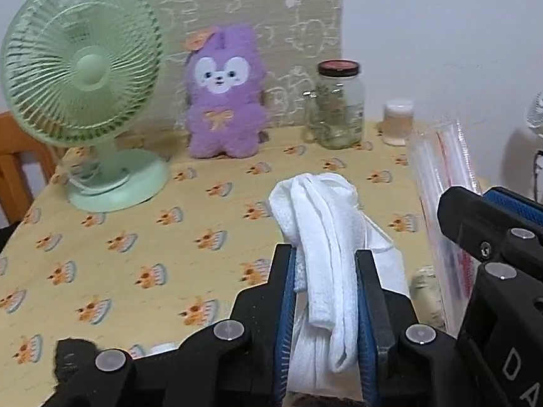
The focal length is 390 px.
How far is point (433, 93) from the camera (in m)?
0.800
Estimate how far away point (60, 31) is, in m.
0.347
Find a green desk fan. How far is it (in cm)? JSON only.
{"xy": [83, 47], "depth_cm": 36.8}
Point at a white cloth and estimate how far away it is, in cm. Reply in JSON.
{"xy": [316, 215], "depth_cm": 11.3}
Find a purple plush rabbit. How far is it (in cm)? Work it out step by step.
Location: (226, 73)
Opposite edges: (188, 92), (261, 90)
Size in the image = sqrt((261 - 188)^2 + (92 - 90)^2) = 73 px
Actual size ≈ 12.4 cm
Depth = focal length * actual size / size in the image = 390 * 12.4 / 73 = 66.2 cm
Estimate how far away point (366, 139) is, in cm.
70.8
